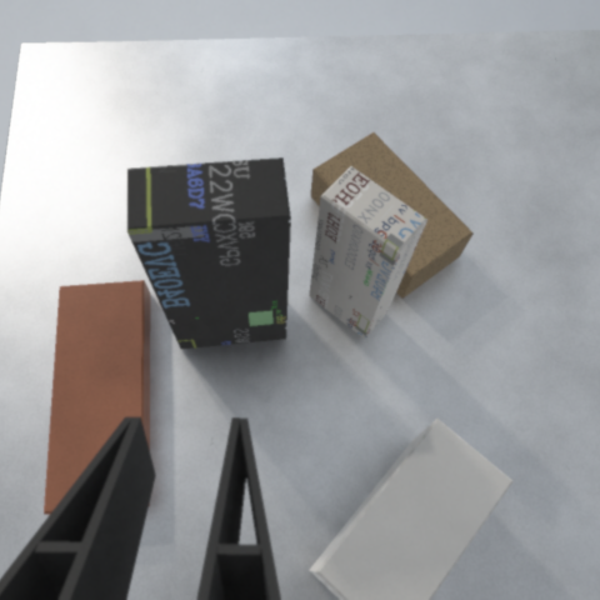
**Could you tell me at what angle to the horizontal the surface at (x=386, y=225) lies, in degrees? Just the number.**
0

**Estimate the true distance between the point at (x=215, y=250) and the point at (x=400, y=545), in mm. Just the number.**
111

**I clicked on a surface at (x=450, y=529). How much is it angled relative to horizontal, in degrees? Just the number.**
0

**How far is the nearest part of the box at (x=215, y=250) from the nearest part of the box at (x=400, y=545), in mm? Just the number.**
69

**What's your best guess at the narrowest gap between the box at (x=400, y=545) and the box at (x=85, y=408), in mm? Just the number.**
66

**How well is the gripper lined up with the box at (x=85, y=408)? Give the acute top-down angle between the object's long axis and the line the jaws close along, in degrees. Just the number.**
83

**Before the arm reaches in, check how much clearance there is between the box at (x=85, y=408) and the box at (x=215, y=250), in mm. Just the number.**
13

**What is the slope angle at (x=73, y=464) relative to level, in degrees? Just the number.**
0

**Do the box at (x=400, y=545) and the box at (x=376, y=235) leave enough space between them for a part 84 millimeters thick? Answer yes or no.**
No.

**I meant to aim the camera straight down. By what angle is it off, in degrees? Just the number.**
24

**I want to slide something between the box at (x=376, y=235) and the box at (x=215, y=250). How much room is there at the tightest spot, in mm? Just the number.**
12

